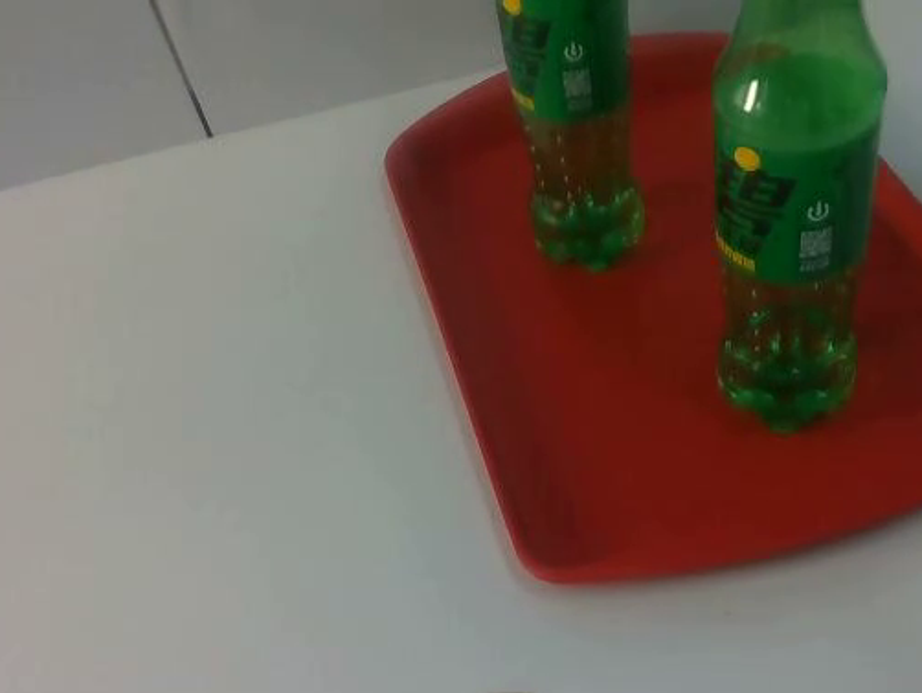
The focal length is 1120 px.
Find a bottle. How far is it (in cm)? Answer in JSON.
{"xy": [803, 72], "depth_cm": 38.2}
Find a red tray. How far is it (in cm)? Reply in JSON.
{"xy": [627, 473], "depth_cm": 50.7}
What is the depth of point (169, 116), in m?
0.698
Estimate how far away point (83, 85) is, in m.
0.669
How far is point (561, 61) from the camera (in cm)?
49.6
